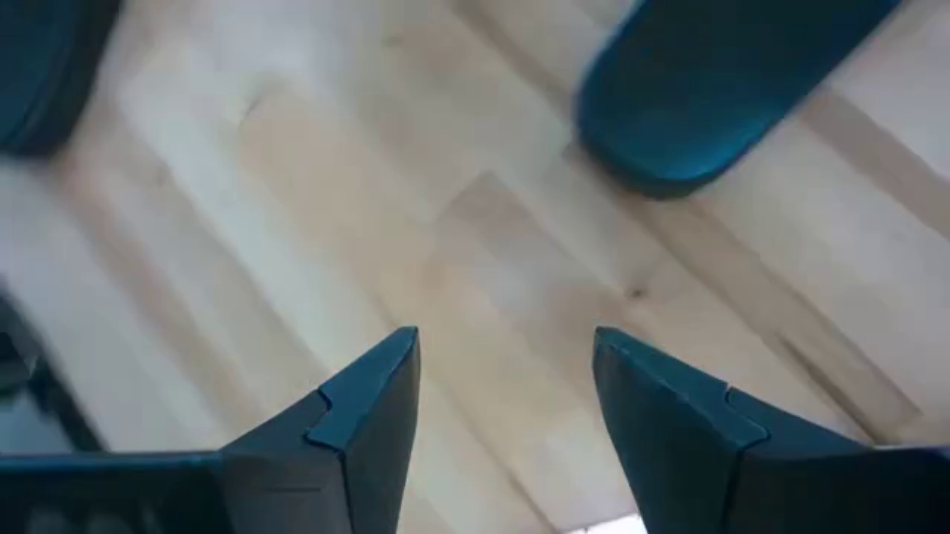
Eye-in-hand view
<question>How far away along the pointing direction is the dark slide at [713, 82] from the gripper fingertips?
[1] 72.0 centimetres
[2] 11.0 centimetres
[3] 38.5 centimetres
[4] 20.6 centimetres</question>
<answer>2</answer>
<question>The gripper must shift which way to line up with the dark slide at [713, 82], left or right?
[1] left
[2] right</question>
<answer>2</answer>
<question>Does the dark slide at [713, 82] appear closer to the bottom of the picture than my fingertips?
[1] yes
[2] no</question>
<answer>2</answer>
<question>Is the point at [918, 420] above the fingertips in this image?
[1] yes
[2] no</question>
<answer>2</answer>
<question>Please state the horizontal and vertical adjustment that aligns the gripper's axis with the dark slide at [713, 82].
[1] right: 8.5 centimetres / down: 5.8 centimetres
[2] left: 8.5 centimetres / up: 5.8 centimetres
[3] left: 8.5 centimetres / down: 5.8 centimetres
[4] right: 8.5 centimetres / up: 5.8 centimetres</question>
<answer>4</answer>
